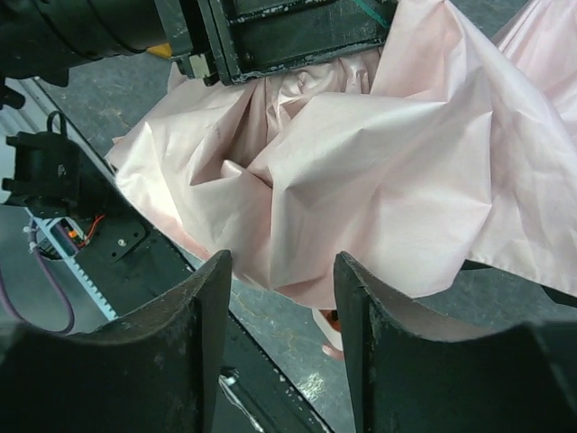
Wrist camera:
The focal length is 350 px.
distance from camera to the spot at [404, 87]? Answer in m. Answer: 0.150 meters
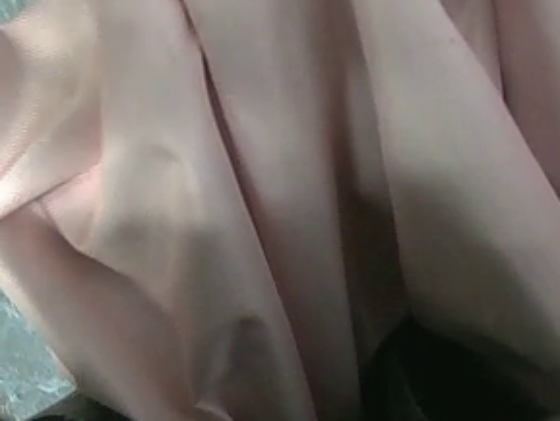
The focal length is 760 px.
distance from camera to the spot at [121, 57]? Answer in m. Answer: 0.071 meters
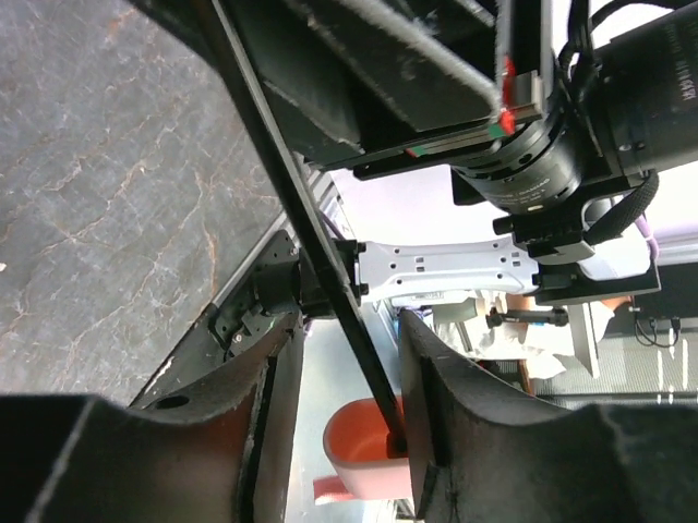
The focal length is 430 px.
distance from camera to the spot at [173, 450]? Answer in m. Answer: 0.047 meters
